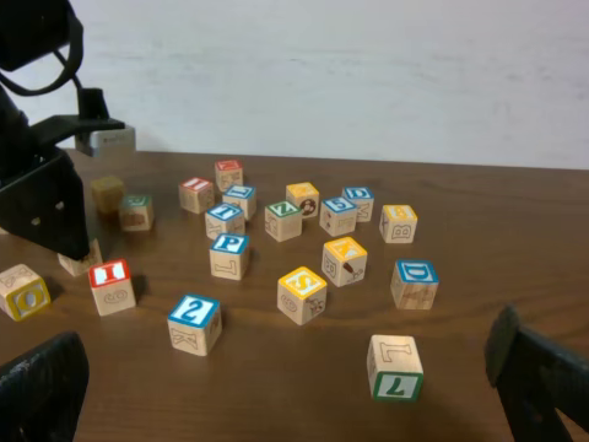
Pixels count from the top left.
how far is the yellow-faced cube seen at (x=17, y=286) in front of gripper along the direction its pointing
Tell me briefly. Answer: Around 18.7 cm forward.
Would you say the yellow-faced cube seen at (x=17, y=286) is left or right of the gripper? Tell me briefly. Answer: Pretty sure it's left.
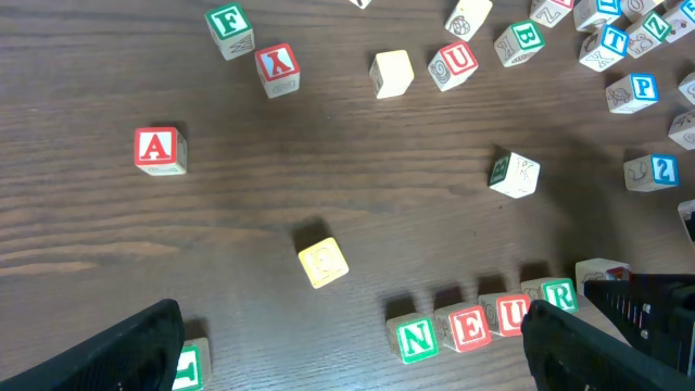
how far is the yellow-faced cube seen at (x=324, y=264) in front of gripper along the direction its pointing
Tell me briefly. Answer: Around 14.8 cm forward.
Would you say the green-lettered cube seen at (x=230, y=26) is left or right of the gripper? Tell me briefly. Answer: Pretty sure it's left.
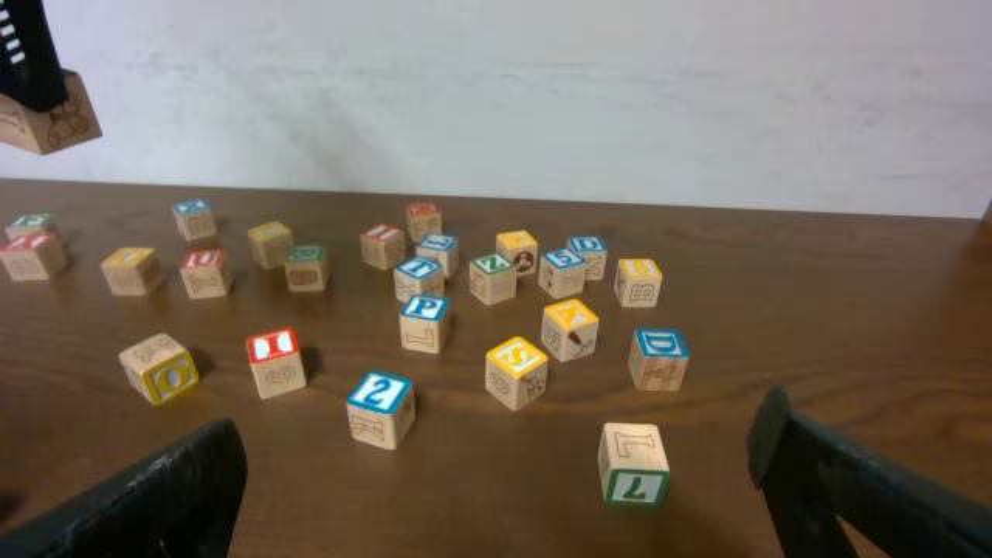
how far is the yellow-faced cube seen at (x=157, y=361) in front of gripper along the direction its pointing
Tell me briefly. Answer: Around 18.7 cm forward.
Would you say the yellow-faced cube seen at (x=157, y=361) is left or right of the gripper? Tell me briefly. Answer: Pretty sure it's left.
